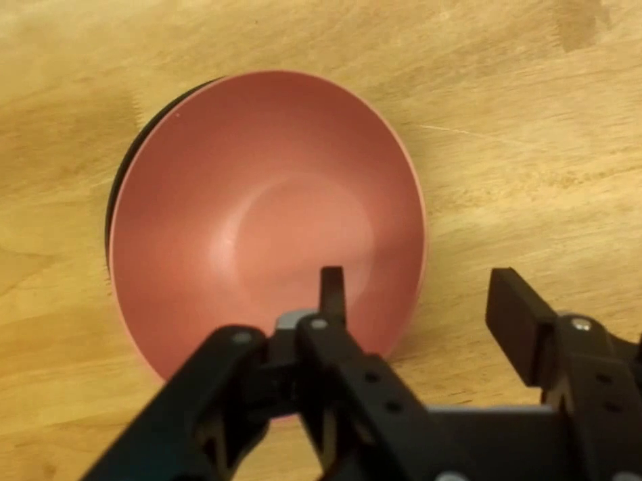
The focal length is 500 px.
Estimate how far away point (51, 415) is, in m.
0.352
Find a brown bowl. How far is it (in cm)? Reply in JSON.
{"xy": [270, 203], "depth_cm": 31.8}
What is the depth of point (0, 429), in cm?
35.9
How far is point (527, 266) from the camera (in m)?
0.301
